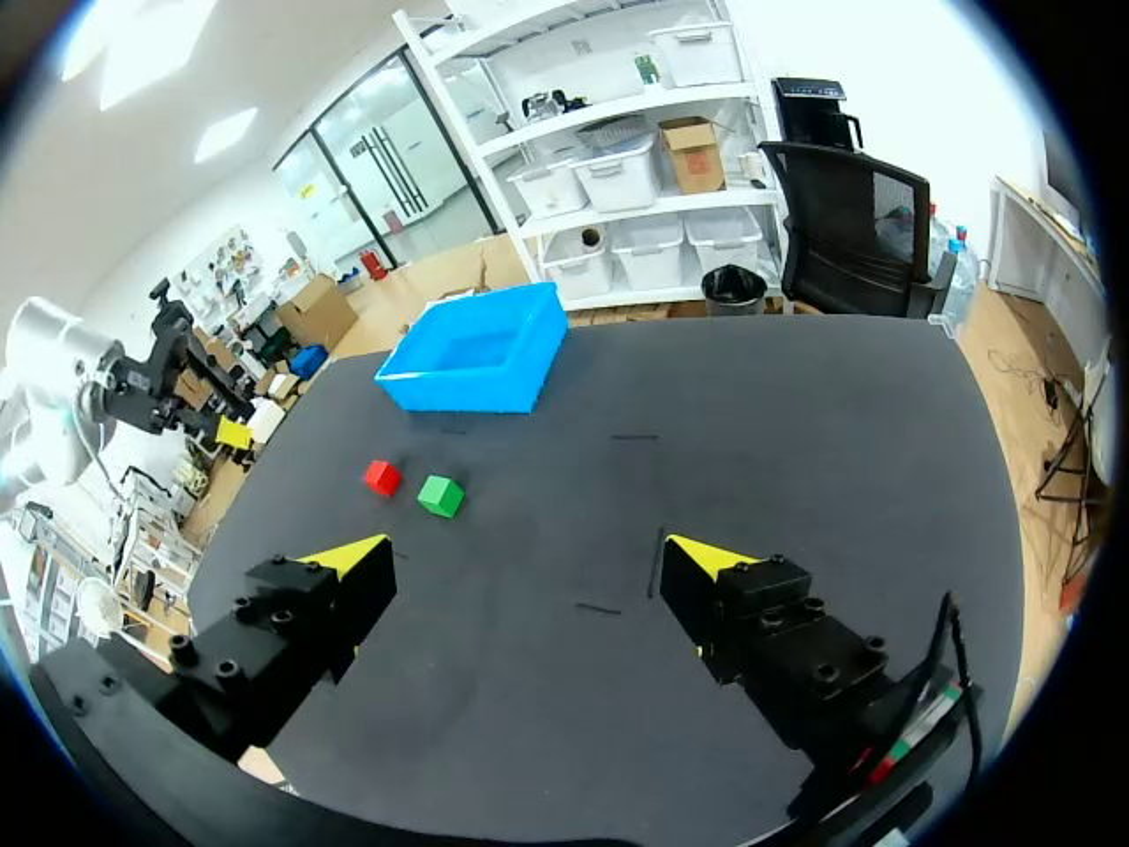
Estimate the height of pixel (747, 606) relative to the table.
19.0 cm
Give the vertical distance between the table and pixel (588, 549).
0.0 cm
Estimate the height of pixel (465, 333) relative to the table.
1.6 cm
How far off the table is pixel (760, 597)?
19.0 cm
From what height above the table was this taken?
27.4 cm
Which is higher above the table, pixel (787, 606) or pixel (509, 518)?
pixel (787, 606)
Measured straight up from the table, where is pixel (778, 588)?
18.9 cm
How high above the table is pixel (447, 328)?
3.1 cm
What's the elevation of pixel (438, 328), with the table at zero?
4.0 cm
